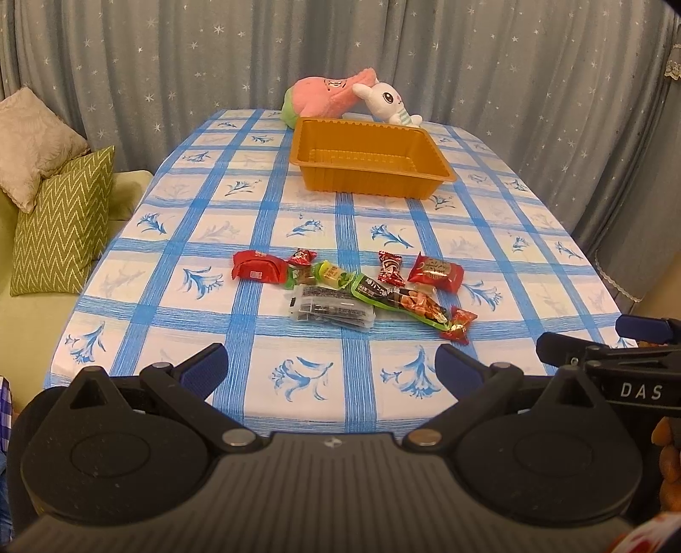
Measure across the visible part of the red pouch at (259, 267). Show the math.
Actual size ≈ 3.3 cm
Edges: (258, 281), (262, 253)
Size in the image = √((262 − 258)² + (281 − 253)²) = 28 px
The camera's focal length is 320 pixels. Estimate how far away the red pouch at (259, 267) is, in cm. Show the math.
Depth = focal length × actual size / size in the image = 320 × 3.3 / 28 = 37.7 cm
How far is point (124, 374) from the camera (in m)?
0.250
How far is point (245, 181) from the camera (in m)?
0.521
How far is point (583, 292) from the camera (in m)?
0.388
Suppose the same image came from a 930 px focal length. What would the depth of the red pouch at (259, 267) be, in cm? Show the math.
Depth = focal length × actual size / size in the image = 930 × 3.3 / 28 = 109.6 cm
